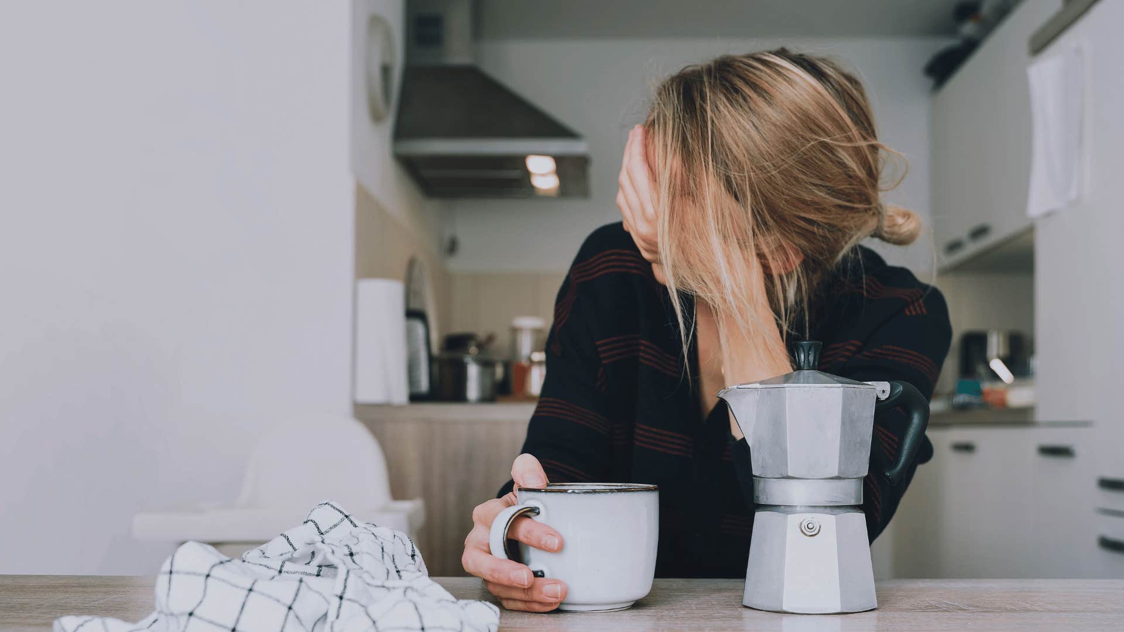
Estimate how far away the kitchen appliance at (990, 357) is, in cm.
312.7
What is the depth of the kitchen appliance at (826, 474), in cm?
57.1
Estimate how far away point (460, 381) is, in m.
2.22
